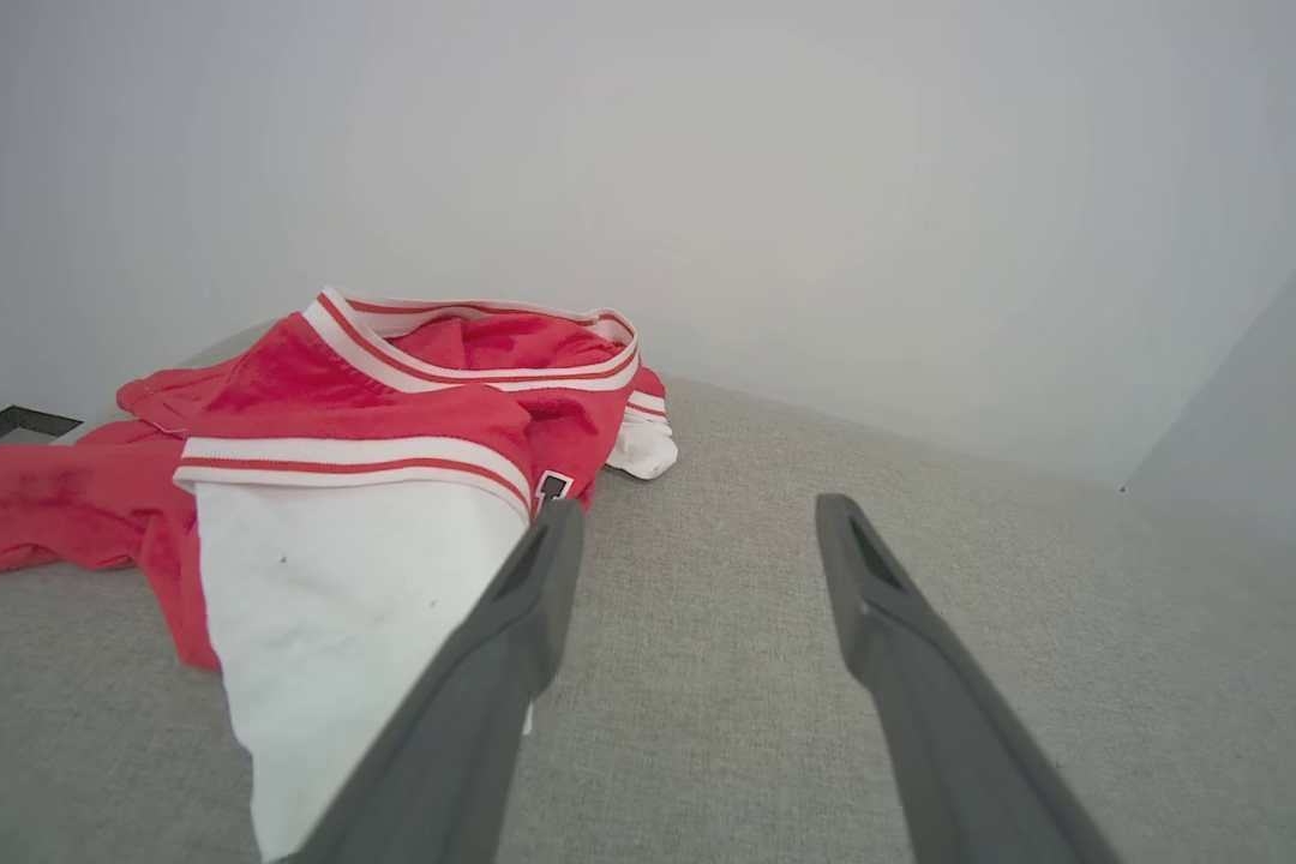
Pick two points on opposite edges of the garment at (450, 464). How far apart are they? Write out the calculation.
True span ≈ 22.2 cm
Opposite edges: (178, 638), (638, 345)
Span in pixels = √((638 - 178)² + (638 - 345)²) = 545 px
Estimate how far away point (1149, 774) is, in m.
0.226
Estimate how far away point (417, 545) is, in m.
0.188
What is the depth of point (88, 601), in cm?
20.8
